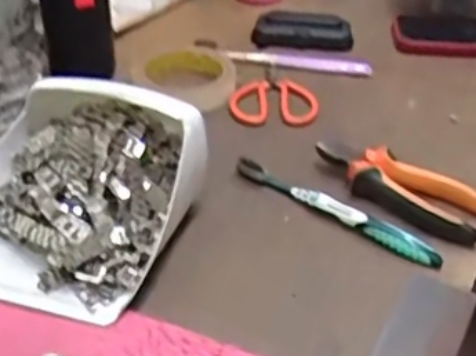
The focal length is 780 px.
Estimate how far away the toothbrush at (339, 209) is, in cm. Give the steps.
Edge pixels: (238, 161), (442, 263)
Actual size across the view ≈ 17.8 cm
Size in the image = sqrt((442 - 238)^2 + (263 - 161)^2) = 228 px
Distance = focal length * actual size / size in the image = 780 * 17.8 / 228 = 60.9 cm
